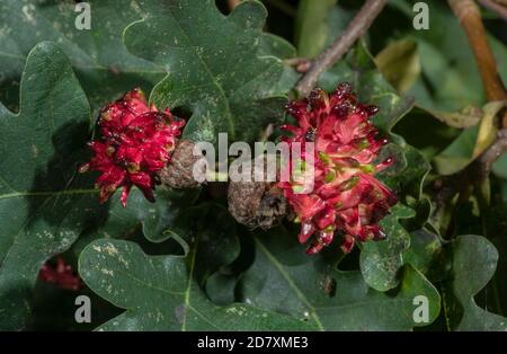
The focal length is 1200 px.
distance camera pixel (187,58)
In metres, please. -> Around 0.304 metres
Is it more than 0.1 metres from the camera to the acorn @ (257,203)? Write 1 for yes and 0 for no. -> 1
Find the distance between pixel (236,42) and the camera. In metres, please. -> Around 0.307 metres
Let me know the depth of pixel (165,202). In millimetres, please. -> Around 320 millimetres
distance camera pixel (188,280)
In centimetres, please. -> Around 31.6 centimetres
